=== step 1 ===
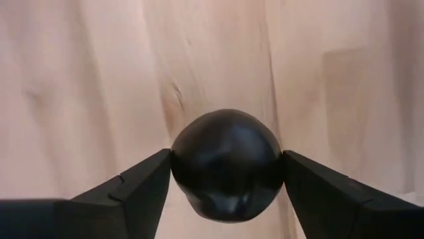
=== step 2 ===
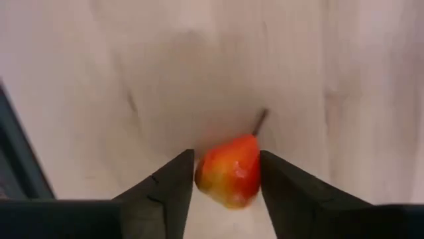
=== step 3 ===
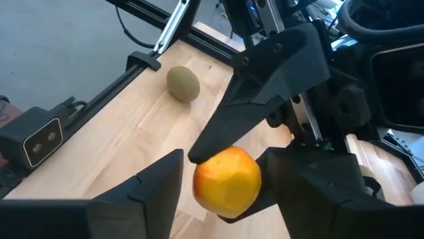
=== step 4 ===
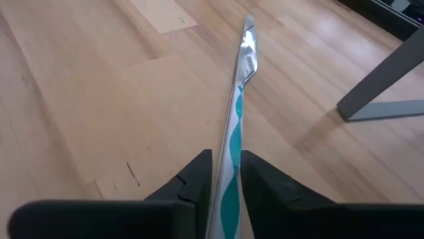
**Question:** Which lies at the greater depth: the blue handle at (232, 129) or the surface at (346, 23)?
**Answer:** surface at (346, 23)

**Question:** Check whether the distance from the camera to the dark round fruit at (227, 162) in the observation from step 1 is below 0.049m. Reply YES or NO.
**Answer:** NO

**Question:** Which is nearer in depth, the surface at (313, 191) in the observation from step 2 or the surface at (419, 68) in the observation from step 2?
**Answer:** surface at (313, 191) in the observation from step 2

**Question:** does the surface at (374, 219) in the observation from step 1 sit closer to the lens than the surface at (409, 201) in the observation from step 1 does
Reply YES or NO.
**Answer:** YES

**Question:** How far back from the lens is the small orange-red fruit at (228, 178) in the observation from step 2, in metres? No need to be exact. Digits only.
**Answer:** 0.09

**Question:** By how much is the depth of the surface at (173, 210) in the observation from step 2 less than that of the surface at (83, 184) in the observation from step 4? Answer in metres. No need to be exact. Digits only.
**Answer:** 0.03

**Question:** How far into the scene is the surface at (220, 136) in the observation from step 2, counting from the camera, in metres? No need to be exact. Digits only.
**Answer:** 0.11

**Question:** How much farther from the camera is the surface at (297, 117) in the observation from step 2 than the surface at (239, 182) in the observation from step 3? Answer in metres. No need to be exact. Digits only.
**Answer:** 0.02

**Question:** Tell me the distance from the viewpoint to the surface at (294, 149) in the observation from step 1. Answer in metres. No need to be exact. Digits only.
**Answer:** 0.19

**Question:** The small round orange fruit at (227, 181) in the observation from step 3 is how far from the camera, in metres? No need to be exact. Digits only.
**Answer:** 0.08

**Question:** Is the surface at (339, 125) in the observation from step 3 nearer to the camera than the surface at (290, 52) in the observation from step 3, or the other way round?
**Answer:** surface at (290, 52) in the observation from step 3

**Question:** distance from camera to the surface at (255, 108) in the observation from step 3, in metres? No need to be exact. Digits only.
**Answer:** 0.10

